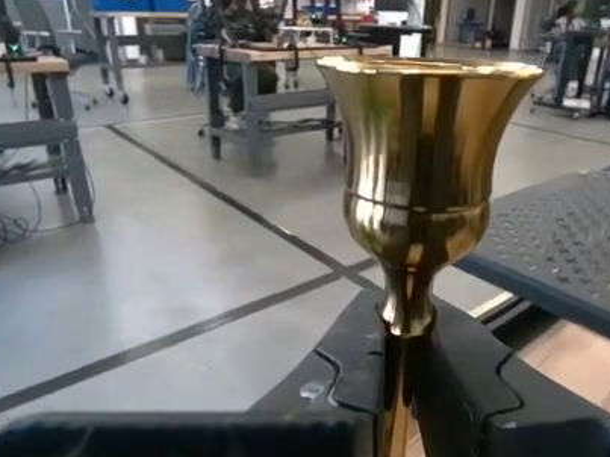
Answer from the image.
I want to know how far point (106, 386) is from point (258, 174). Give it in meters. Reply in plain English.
Point (106, 386) and point (258, 174) sit about 2.26 m from each other.
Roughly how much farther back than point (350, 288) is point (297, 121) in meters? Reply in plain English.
How much farther point (297, 121) is than point (350, 288) from the camera: 1.88 m.
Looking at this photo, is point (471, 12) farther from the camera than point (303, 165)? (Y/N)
Y
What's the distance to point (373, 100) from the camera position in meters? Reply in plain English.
The camera is separated from point (373, 100) by 0.08 m.
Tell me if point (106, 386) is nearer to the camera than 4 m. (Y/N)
Y
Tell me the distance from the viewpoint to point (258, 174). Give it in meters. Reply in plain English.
Looking through the camera, point (258, 174) is about 3.65 m away.
